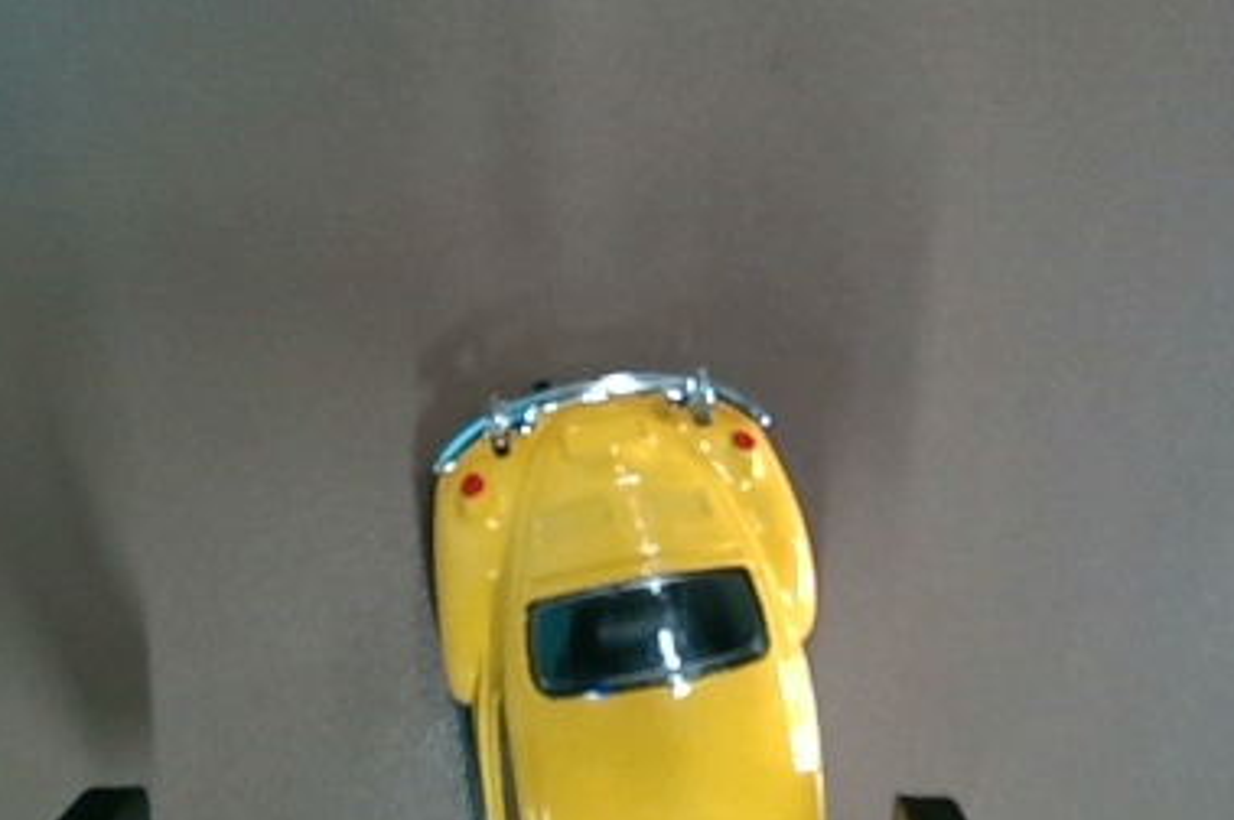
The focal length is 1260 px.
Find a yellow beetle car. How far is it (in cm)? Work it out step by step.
Pixel: (626, 590)
Endpoints: (471, 777), (820, 733)
Size in the image = √((820 − 471)² + (777 − 733)²) = 352 px
True size ≈ 4.2 cm
Depth = focal length × true size ÷ size in the image = 1260 × 4.2 ÷ 352 = 15.0 cm
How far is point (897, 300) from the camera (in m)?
0.166
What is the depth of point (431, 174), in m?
0.151
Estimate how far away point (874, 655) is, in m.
0.180
